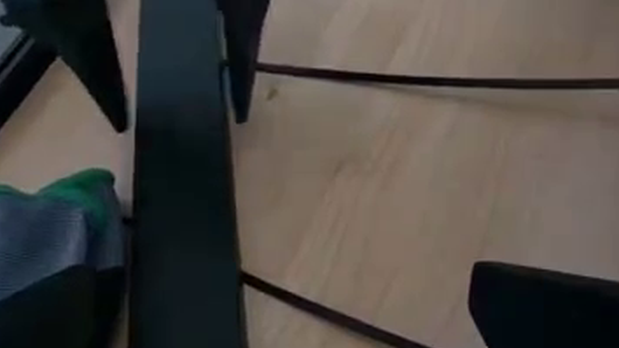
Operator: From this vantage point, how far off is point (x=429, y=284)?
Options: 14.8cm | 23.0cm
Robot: 23.0cm
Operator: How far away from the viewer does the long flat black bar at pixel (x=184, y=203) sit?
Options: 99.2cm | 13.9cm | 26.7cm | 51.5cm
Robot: 26.7cm
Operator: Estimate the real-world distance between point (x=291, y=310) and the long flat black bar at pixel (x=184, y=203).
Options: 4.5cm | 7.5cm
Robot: 7.5cm
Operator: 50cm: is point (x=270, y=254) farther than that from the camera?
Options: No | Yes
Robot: No
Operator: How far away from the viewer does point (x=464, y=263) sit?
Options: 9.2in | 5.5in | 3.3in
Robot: 9.2in
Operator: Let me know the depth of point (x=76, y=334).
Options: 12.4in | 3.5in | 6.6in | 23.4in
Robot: 3.5in
